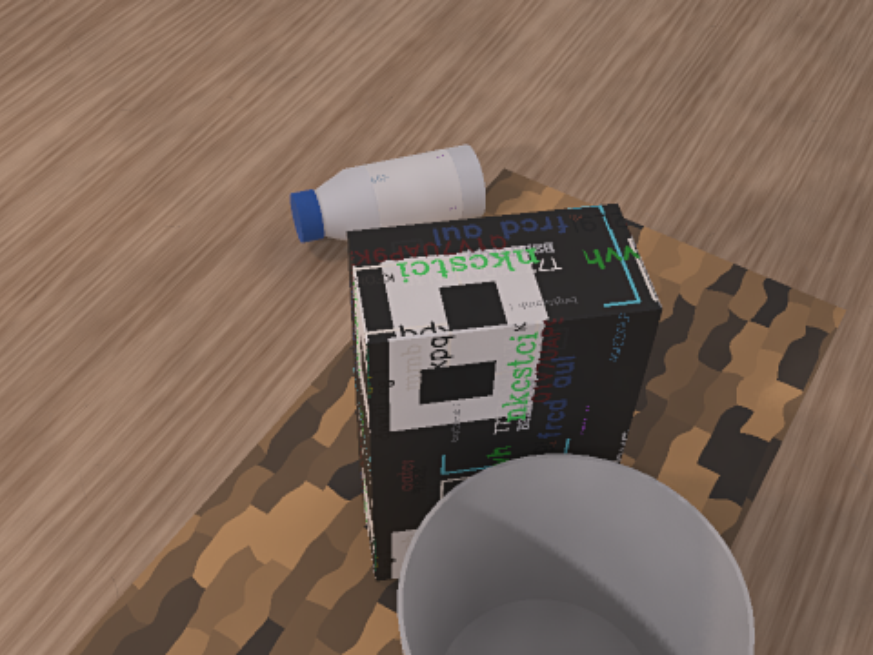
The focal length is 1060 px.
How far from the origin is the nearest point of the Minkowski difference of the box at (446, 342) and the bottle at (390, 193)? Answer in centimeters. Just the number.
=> 15.6
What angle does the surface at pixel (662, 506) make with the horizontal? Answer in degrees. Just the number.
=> 86
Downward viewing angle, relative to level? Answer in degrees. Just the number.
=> 49
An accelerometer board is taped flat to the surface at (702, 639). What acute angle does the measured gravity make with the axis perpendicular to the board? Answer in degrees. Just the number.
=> 82
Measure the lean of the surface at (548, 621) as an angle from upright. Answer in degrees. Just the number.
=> 90
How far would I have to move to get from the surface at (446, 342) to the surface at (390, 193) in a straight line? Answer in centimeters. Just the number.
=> 25.8
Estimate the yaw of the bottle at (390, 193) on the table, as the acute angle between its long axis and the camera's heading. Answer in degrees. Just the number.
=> 69
